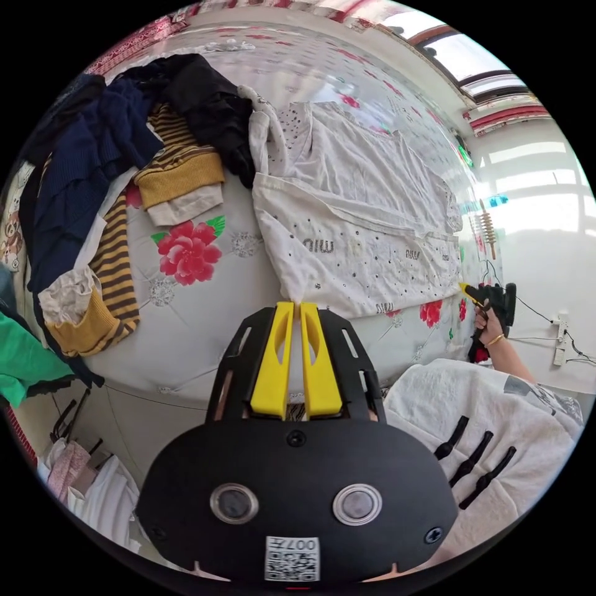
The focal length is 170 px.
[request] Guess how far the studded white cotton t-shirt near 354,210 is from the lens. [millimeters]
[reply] 275 millimeters, roughly.
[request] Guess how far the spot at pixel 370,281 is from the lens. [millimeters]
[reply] 294 millimeters, roughly.
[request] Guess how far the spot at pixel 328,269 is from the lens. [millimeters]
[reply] 268 millimeters, roughly.
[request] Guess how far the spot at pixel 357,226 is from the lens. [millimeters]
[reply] 282 millimeters, roughly.
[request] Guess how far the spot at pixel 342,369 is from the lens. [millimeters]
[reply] 76 millimeters, roughly.
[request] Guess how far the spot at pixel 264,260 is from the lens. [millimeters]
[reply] 236 millimeters, roughly.
